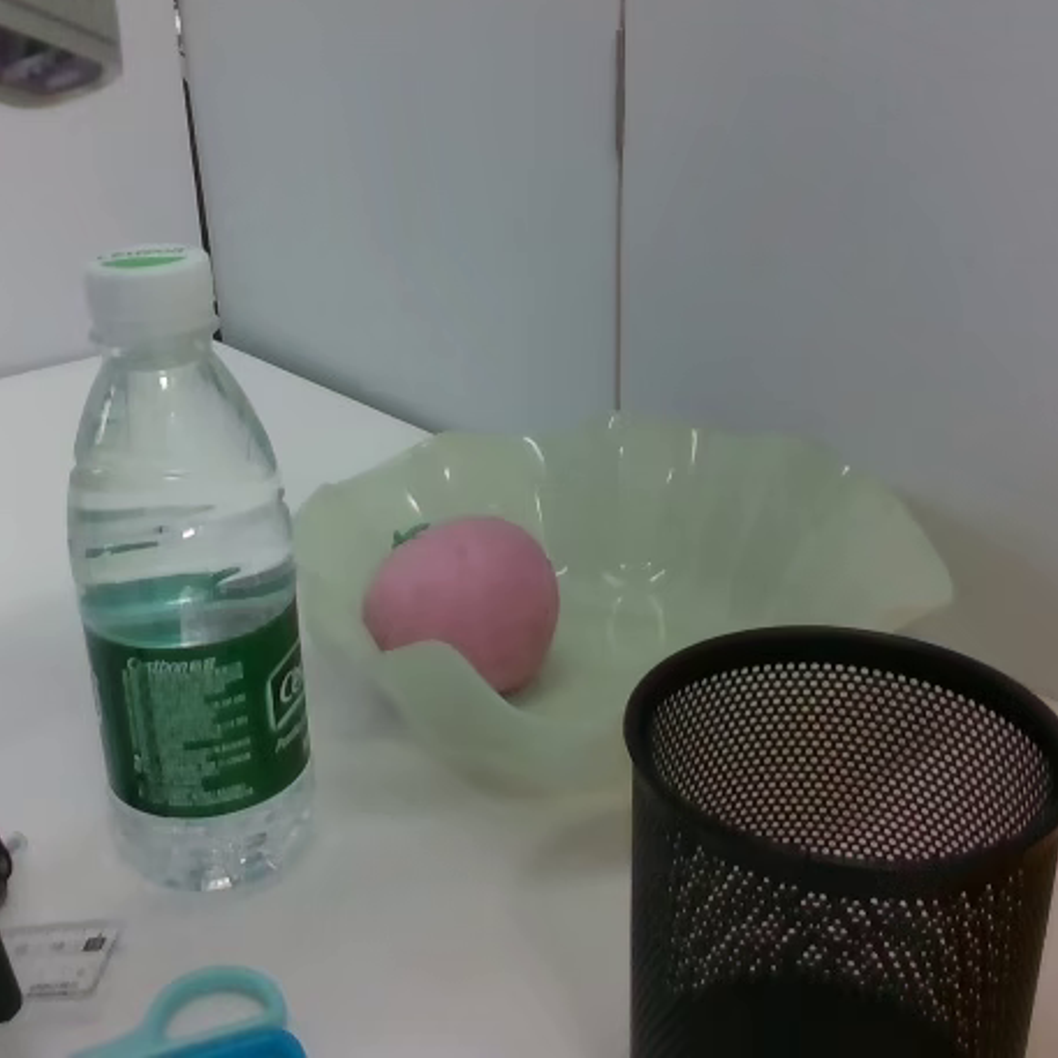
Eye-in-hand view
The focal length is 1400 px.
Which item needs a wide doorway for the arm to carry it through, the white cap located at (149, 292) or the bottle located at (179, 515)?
the bottle
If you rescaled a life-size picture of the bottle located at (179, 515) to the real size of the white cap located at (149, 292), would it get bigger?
no
